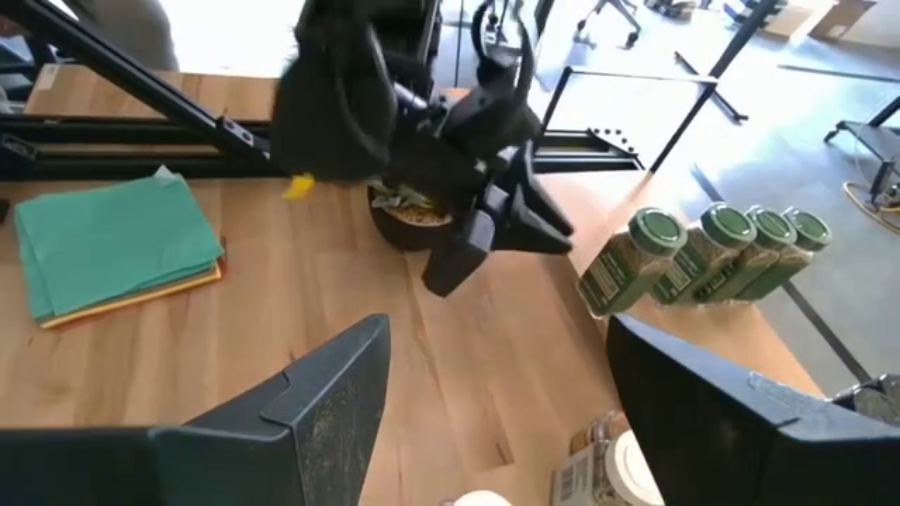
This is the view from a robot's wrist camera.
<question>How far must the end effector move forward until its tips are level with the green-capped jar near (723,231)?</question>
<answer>26 cm</answer>
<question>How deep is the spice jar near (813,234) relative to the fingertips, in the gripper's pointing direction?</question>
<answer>28 cm</answer>
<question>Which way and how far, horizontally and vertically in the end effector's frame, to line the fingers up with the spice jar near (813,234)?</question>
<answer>30 cm right, 7 cm down</answer>
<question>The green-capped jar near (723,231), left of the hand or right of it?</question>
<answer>right</answer>
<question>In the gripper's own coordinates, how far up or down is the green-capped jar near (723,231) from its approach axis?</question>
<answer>6 cm down</answer>
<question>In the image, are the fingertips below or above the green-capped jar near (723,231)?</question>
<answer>below</answer>
